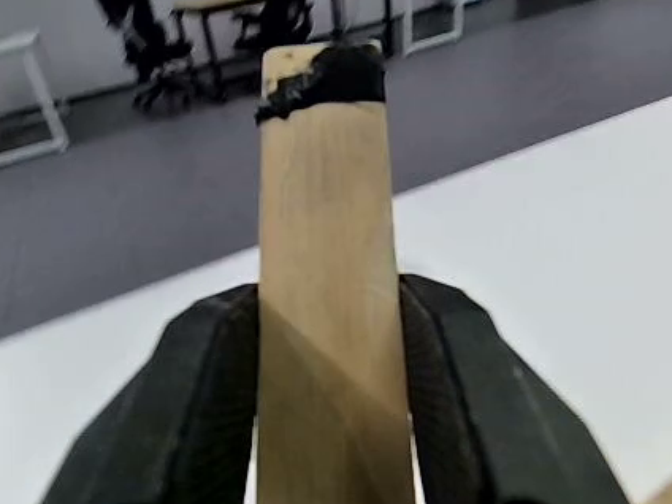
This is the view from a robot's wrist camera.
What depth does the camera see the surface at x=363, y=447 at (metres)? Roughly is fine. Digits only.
0.08
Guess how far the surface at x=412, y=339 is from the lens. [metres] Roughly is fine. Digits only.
0.09
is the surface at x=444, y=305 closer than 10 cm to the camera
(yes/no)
yes
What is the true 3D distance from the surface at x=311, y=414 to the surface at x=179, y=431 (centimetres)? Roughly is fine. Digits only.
3
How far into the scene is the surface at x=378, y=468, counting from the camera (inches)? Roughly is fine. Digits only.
3
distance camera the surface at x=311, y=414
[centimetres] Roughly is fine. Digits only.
8
